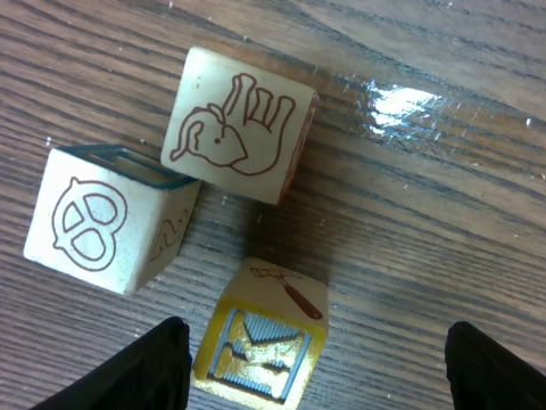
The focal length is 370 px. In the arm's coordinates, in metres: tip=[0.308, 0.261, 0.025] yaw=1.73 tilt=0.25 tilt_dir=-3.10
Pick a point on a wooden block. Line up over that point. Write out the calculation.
Wooden block: pixel (114, 208)
Going straight down, the gripper lands at: (325, 332)
Gap right in the image ≈ -0.052 m
Gap up in the image ≈ 0.033 m
Image right, in the arm's axes = (cos(yaw), sin(yaw)) = (cos(1.73), sin(1.73)) = (-0.159, 0.987)
Image up, in the arm's axes = (-sin(yaw), cos(yaw)) = (-0.987, -0.159)
Move = gap right × image right + gap up × image up = -0.052 × (-0.159, 0.987) + 0.033 × (-0.987, -0.159) = (-0.024, -0.057) m
Goal = tip + move = (0.308, 0.261) + (-0.024, -0.057) = (0.284, 0.204) m
Distance to move = √((-0.024)² + (-0.057)²) = 0.062 m
Lined up before moving (within 0.02 m)? 0.062 ≥ 0.02, so no
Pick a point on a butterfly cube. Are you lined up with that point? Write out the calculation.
Butterfly cube: pixel (265, 336)
Going straight down, the gripper lands at: (325, 332)
Gap right in the image ≈ -0.016 m
Gap up in the image ≈ 0.000 m
Image right, in the arm's axes = (cos(yaw), sin(yaw)) = (cos(1.73), sin(1.73)) = (-0.159, 0.987)
Image up, in the arm's axes = (-sin(yaw), cos(yaw)) = (-0.987, -0.159)
Move = gap right × image right + gap up × image up = -0.016 × (-0.159, 0.987) + 0.000 × (-0.987, -0.159) = (0.003, -0.016) m
Goal = tip + move = (0.308, 0.261) + (0.003, -0.016) = (0.311, 0.245) m
Distance to move = √(0.003² + (-0.016)²) = 0.016 m
Lined up (within 0.02 m)? 0.016 < 0.02, so yes
